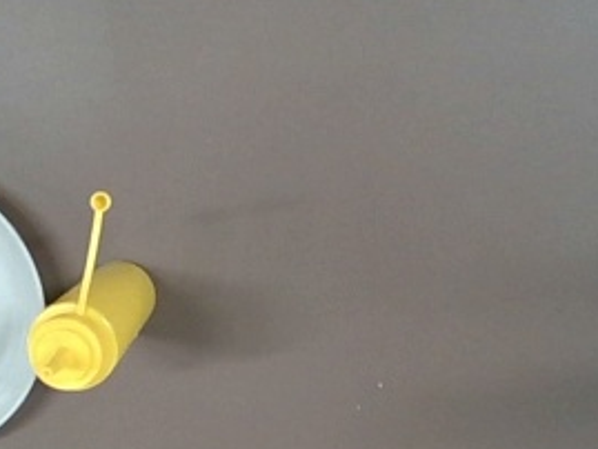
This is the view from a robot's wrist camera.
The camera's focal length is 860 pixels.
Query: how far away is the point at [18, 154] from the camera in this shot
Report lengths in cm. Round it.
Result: about 56 cm
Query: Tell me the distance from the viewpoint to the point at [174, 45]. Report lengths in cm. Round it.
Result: about 55 cm
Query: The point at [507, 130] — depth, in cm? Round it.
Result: about 56 cm
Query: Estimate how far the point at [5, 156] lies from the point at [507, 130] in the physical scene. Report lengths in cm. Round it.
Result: about 33 cm
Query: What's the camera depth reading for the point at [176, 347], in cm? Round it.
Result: about 58 cm
